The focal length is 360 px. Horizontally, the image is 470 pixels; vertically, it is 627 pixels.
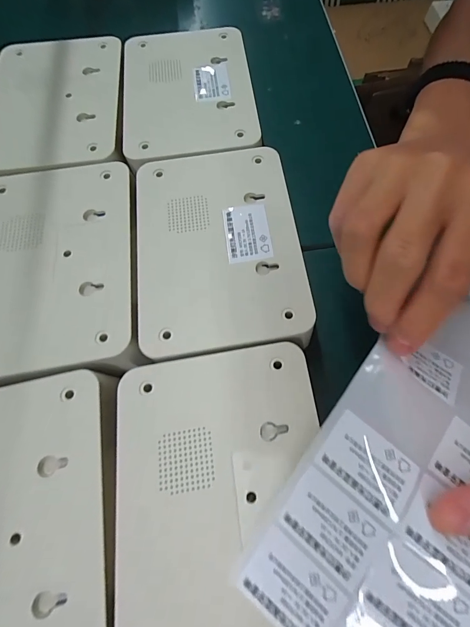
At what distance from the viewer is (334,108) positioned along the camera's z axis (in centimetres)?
35.8

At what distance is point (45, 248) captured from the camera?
0.239 meters

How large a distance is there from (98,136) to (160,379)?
0.185 metres

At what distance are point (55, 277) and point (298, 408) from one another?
0.541ft

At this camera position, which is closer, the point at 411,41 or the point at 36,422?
the point at 36,422

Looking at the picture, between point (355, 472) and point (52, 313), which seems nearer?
point (355, 472)

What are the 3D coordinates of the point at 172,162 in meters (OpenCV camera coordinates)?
(-0.045, -0.110, 0.250)

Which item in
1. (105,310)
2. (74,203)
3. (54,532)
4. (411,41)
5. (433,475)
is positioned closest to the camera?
(433,475)

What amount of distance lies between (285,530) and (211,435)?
0.053 metres

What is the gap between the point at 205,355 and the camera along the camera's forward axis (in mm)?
212

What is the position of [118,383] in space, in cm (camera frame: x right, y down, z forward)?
(-6.2, 3.5, 21.3)

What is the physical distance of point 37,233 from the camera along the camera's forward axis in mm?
242

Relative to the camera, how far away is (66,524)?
0.646 ft

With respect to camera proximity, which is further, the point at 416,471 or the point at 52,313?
the point at 52,313

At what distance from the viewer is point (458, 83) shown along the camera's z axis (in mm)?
220

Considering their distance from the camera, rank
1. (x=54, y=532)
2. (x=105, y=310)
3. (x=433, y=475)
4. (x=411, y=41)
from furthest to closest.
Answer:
1. (x=411, y=41)
2. (x=105, y=310)
3. (x=54, y=532)
4. (x=433, y=475)

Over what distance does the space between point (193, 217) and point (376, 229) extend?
5.00 inches

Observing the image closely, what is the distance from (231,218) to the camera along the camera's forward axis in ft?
0.770

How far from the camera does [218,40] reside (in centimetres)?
28.2

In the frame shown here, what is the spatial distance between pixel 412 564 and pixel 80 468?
0.518ft

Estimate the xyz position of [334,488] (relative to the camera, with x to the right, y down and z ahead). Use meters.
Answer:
(0.047, 0.077, 0.177)

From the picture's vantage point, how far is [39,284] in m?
0.232

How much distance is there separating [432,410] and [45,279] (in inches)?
9.05
